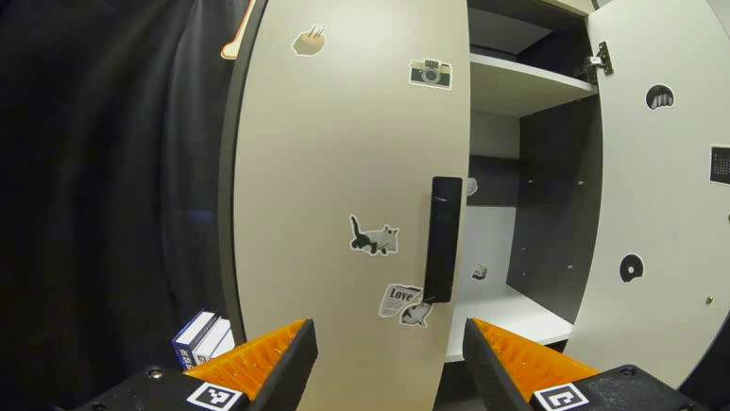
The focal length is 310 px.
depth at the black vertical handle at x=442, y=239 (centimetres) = 27.9
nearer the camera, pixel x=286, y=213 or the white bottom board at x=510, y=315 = pixel x=286, y=213
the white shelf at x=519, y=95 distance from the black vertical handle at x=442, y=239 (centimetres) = 34.7
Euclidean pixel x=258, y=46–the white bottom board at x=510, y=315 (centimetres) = 60.7
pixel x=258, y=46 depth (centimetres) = 28.2
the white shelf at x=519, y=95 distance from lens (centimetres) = 43.3
